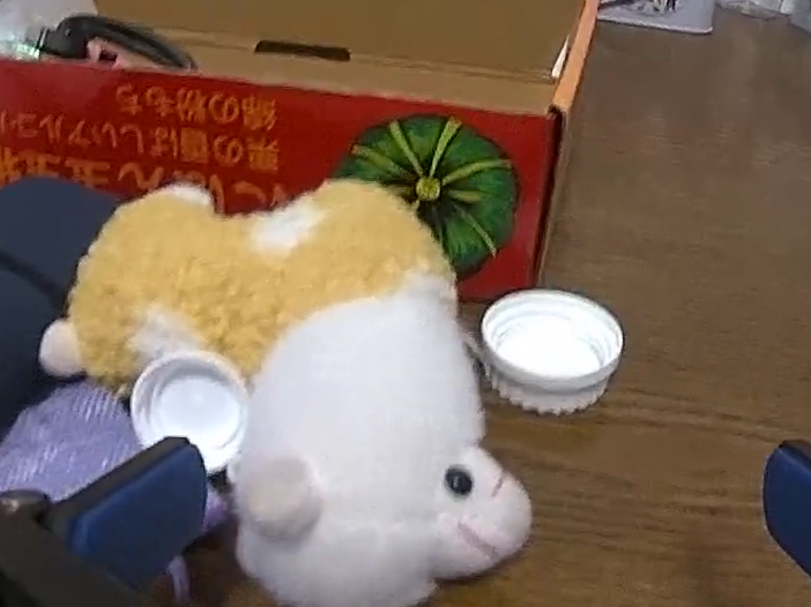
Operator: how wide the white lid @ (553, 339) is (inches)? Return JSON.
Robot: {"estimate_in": 1.6}
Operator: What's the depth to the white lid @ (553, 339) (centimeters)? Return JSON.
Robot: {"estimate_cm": 24.8}
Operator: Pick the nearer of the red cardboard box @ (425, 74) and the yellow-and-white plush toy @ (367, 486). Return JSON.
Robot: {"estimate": "yellow-and-white plush toy"}
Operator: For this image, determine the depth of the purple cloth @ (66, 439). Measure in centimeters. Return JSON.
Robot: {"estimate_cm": 18.9}
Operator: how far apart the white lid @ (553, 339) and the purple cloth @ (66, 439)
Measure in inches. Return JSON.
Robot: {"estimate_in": 5.4}
